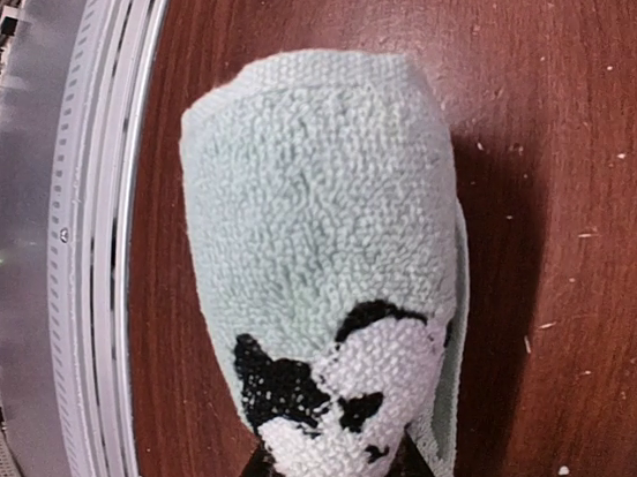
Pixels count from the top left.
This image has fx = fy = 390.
How far from the camera would you say pixel [31, 210] is in cm? Leave out the unit.
28.4
Could you estimate how far pixel [23, 120] is from the camera in cm? Leave out the unit.
31.7
Work out how far pixel [459, 354] is from the camera's viewpoint. Report lengths in cm. Leave out the unit.
9.1
Depth-wise, how much farther is pixel [51, 65] than pixel [85, 62] in cm? Leave out the unit.
5.1
What depth would a depth sensor at the camera report for pixel [164, 92] in cm? Leave out the unit.
16.6
Tell me how far it is between pixel [84, 204] and pixel [51, 65]. Report lengths in cm. Leave out the unit.
17.8
How far off is pixel [84, 204] from whoever took this picture in cm? Leave out the unit.
21.1
